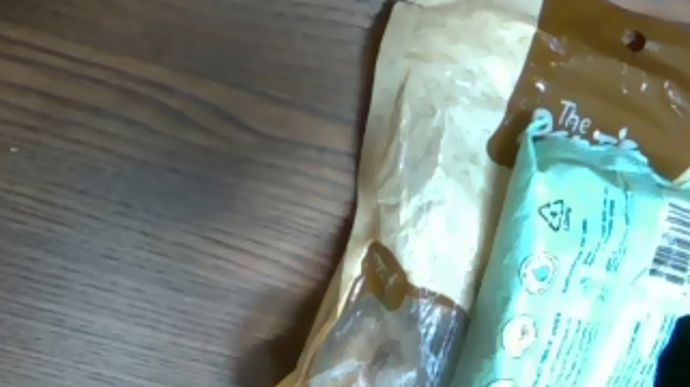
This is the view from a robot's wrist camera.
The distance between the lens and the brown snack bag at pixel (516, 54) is 8.4 inches.
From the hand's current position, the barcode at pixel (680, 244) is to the right.
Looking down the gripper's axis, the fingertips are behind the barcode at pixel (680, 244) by 4.0 inches.
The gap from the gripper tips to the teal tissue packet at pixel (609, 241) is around 5.7 inches.
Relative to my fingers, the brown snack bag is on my right.
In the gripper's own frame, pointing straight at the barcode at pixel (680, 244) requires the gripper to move down.
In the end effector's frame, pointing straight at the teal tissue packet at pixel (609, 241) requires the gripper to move down.
